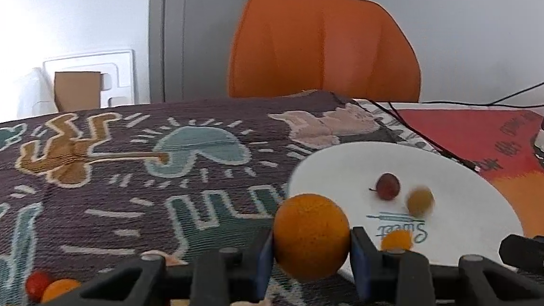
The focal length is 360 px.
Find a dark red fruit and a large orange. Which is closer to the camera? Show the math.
Dark red fruit: pixel (387, 186), depth ≈ 32.7 cm
Large orange: pixel (311, 229), depth ≈ 13.1 cm
Comparison: 13.1 < 32.7
Answer: large orange
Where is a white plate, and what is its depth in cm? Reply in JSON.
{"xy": [469, 220], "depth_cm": 30.1}
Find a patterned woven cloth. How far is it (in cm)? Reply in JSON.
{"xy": [68, 195], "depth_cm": 26.7}
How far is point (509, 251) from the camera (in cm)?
16.2
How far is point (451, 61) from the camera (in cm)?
103.6
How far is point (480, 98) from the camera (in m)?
0.951
